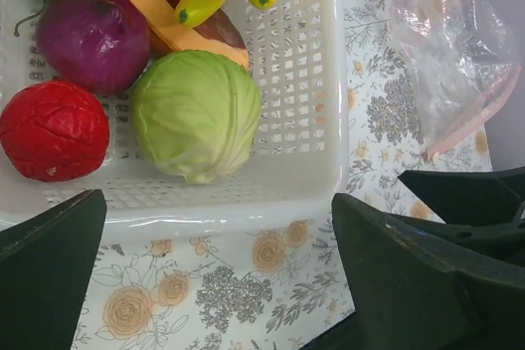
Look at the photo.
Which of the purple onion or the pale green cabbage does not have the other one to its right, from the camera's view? the pale green cabbage
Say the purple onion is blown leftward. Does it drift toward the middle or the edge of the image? the edge
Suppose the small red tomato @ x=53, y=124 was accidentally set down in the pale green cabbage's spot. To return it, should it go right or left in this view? left
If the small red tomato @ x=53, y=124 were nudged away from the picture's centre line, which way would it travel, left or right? left
